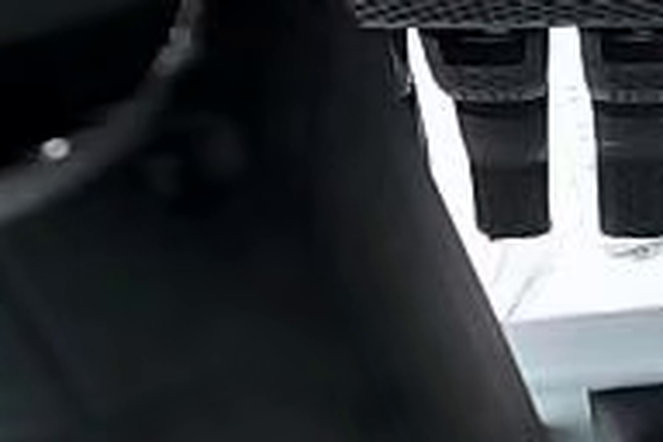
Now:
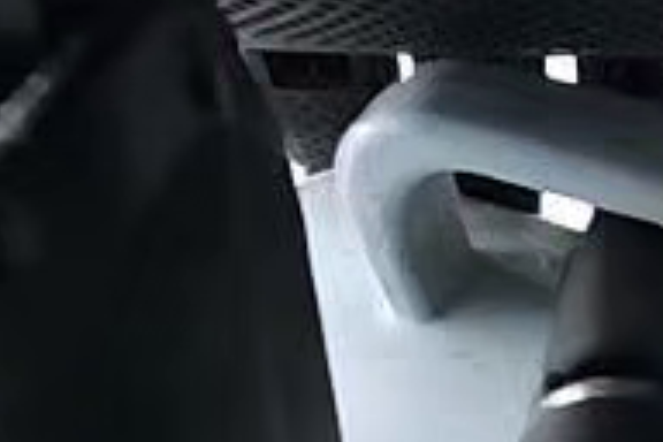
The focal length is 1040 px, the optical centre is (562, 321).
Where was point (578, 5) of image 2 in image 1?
on the gripper
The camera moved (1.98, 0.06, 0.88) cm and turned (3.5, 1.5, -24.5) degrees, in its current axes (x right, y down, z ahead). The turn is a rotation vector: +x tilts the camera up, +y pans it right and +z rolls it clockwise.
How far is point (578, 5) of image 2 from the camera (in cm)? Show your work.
In image 1: it moves with the camera, so can't triangulate
Estimated depth: about 7.3 cm
